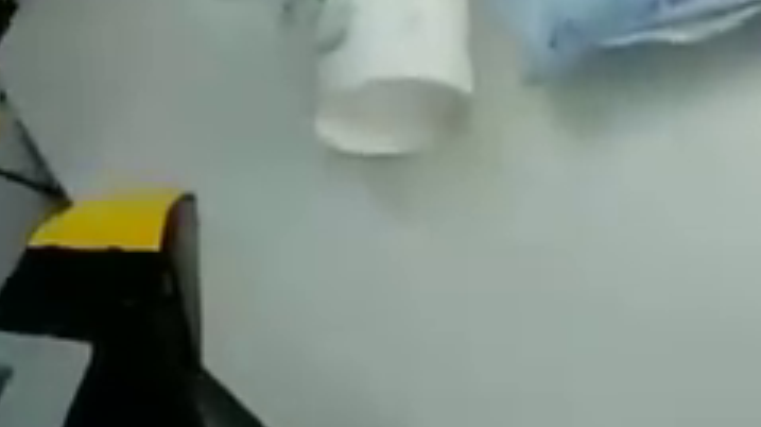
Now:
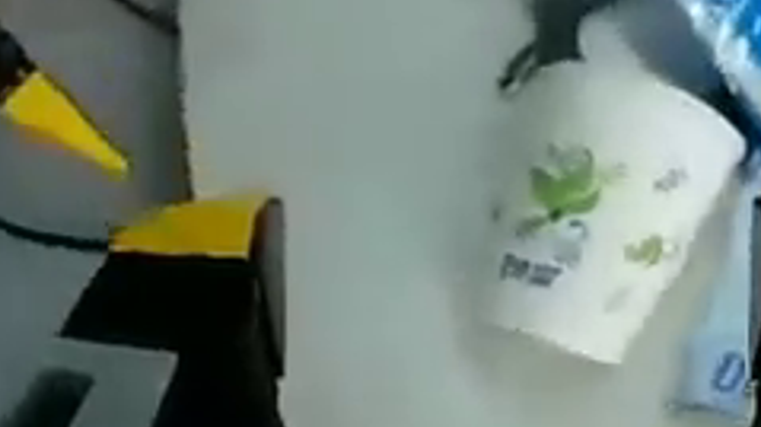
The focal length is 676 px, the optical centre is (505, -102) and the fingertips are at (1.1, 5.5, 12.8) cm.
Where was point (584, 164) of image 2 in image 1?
out of view
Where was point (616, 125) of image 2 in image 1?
out of view
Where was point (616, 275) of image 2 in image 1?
[397, 8]
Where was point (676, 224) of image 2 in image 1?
out of view
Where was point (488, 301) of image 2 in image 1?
[317, 94]
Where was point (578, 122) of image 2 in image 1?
out of view
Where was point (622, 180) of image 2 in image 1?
out of view
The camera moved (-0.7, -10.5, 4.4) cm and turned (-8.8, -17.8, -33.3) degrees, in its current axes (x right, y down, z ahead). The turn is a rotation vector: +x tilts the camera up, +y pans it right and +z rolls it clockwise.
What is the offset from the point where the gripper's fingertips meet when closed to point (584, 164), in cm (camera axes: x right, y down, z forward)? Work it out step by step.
Same point in image 1: out of view, so can't triangulate
Depth: about 17.8 cm
Right of the camera: about 2.2 cm
Down from the camera: about 7.4 cm
From the fingertips = (right, down, depth) - fingertips = (2.2, 7.4, 17.8) - (1.1, 5.5, 12.8) = (1.1, 1.9, 5.0) cm
Between the fingers? no
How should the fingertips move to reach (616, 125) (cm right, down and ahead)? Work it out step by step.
Same point in image 1: out of view, so can't triangulate
Depth: about 18.2 cm
Right of the camera: about 3.1 cm
Down from the camera: about 6.4 cm
From the fingertips = (right, down, depth) - fingertips = (3.1, 6.4, 18.2) - (1.1, 5.5, 12.8) = (2.0, 0.9, 5.4) cm
Between the fingers? no
